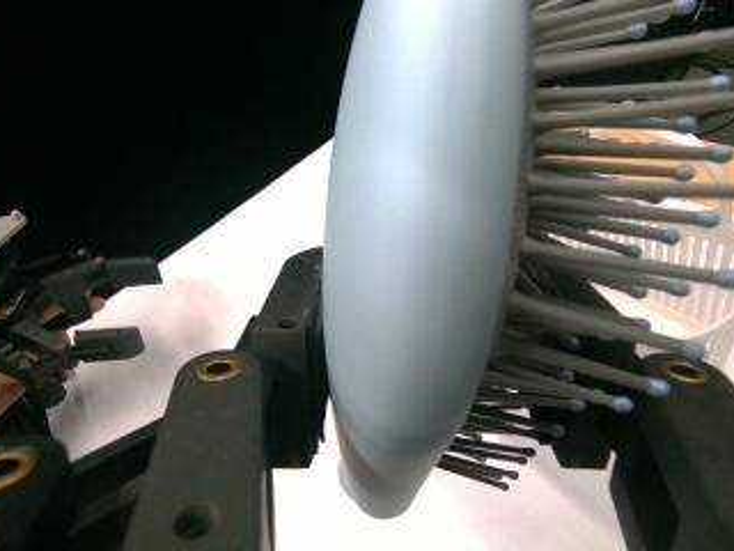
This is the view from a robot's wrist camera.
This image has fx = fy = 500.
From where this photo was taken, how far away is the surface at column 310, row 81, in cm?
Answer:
~112.4 centimeters.
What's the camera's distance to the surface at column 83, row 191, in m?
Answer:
~0.961 meters.
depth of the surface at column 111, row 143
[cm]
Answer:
~94.8 centimeters.
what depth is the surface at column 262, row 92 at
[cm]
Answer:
~107.0 centimeters.
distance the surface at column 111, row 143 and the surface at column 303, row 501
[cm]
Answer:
~86.3 centimeters.
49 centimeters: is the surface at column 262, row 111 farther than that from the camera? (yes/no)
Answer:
Yes.
